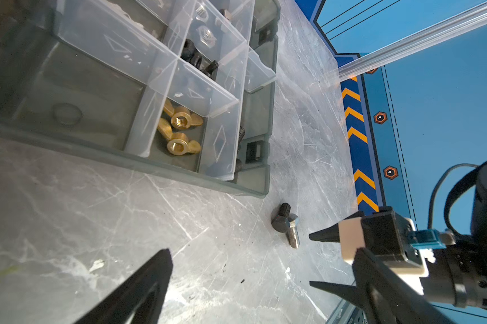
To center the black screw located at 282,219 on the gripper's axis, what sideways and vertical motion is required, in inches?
Move 1.1 in right and 4.8 in down.
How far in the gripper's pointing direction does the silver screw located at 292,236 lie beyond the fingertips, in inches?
That'd be 6.0 in.
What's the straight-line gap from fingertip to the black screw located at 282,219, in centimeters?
About 19.0 cm straight-line.
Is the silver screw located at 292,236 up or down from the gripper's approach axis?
You'd move down.
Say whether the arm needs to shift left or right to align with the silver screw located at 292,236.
I'm going with right.
